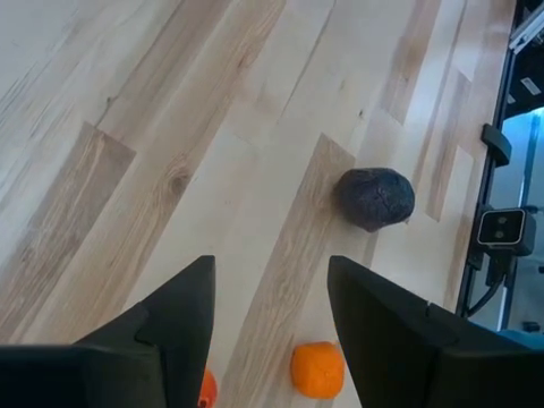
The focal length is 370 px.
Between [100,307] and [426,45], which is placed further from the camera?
[426,45]

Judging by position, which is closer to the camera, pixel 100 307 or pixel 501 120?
pixel 100 307

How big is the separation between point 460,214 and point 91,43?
413 millimetres

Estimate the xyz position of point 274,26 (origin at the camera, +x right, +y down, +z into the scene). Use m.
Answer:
(0.002, -0.165, 0.343)

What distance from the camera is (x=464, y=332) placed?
65 millimetres

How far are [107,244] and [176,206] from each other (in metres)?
0.055

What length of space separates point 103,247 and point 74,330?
5.4cm

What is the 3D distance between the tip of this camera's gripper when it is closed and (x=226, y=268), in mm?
175

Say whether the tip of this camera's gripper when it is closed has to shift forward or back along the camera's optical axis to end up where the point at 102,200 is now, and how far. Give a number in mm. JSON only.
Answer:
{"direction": "forward", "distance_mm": 131}

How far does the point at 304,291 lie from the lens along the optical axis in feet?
1.024

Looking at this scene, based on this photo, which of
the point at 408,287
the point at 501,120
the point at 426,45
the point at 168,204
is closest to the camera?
the point at 168,204

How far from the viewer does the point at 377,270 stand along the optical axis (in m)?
0.359

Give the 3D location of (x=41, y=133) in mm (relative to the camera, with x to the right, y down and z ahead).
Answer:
(-150, -46, 227)

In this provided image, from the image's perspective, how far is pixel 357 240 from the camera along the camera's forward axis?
13.83 inches

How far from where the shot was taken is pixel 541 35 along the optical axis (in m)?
0.635

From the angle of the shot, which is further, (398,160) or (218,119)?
(398,160)

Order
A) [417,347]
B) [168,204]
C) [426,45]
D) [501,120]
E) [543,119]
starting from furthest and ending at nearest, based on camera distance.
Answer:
[543,119], [501,120], [426,45], [168,204], [417,347]

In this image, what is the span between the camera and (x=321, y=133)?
1.148 ft

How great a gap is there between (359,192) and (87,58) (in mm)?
233

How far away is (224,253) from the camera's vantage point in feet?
0.919

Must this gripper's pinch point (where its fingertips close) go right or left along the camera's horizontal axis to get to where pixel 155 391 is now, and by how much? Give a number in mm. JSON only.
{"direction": "left", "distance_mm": 19}

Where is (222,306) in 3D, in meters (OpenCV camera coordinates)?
(-0.037, 0.077, 0.273)

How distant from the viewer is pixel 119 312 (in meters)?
0.235

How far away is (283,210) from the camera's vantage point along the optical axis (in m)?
0.315

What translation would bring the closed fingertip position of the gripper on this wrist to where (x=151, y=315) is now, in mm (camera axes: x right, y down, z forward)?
(-24, 0, -44)

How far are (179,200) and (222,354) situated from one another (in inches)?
4.64

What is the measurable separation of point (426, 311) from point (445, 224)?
0.385 meters
